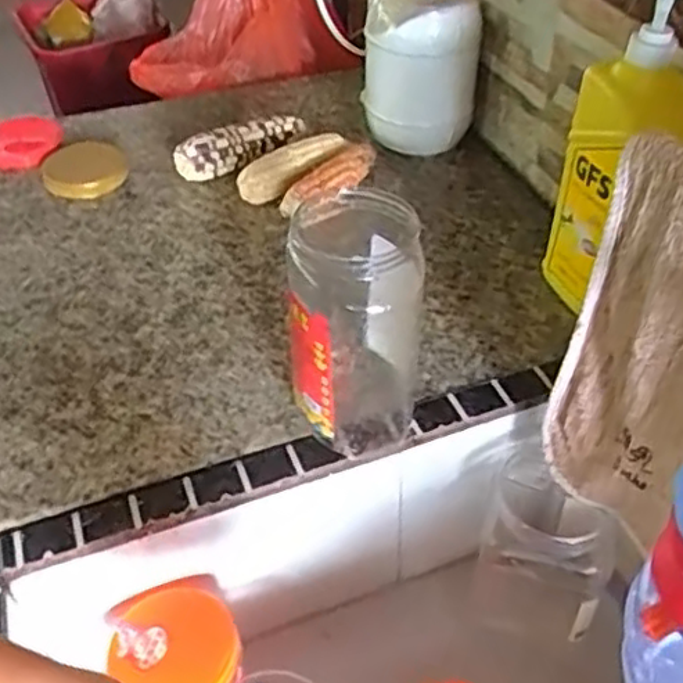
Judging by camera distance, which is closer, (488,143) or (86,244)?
(86,244)

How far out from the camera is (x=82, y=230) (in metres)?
0.805

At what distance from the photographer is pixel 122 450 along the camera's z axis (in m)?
0.619

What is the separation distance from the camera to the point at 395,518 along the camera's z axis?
2.262ft

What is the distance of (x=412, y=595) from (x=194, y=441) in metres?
0.247

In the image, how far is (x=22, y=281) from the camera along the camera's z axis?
0.751 m

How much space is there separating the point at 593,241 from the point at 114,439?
410 millimetres

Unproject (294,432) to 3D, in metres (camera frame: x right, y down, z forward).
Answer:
(-0.036, 0.070, 0.627)

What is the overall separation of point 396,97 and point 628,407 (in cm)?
50.2

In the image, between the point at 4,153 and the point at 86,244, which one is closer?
the point at 86,244

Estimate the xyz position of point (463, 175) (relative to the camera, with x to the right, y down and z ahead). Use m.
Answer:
(0.134, -0.183, 0.890)

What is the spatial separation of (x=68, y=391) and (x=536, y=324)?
397mm

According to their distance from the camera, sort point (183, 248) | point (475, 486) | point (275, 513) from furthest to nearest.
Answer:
1. point (183, 248)
2. point (475, 486)
3. point (275, 513)

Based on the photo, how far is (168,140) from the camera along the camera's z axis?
37.41 inches

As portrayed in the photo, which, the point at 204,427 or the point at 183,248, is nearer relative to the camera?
the point at 204,427

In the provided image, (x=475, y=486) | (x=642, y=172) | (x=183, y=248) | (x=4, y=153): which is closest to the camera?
(x=642, y=172)

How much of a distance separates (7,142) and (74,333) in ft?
1.036

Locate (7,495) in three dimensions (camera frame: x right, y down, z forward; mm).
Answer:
(-238, 109, 588)

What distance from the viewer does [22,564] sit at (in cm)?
55.6

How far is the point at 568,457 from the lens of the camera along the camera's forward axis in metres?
0.600

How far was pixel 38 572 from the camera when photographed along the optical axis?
1.834 ft

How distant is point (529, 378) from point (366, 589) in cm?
23.5

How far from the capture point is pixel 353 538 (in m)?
0.688
